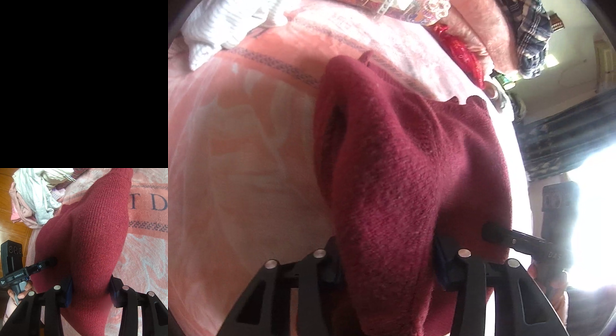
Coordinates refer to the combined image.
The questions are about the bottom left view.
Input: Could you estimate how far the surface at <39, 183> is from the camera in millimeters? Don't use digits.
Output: two hundred forty-three millimetres
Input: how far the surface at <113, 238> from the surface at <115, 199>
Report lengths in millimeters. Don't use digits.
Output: forty-seven millimetres
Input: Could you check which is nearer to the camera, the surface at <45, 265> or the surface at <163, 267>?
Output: the surface at <163, 267>
